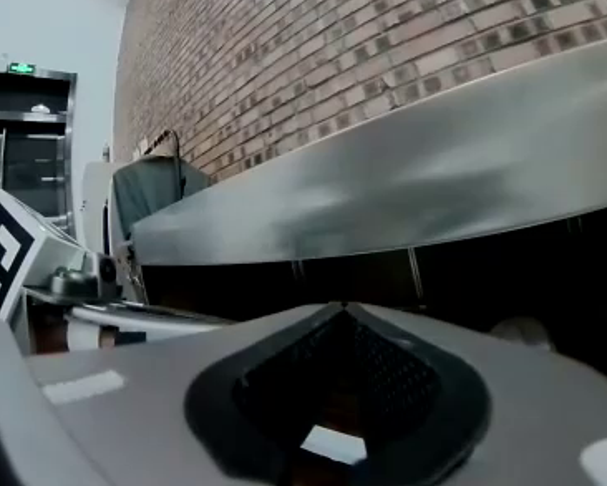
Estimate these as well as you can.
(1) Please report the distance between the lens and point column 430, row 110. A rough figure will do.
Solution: Approx. 10 cm.
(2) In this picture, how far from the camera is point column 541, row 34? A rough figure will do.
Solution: Approx. 28 cm.
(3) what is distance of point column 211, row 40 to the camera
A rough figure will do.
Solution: Approx. 106 cm.
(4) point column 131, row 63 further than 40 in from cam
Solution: Yep.
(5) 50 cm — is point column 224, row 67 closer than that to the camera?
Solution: Nope.
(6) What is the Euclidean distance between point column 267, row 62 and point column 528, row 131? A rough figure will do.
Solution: Approx. 104 cm.
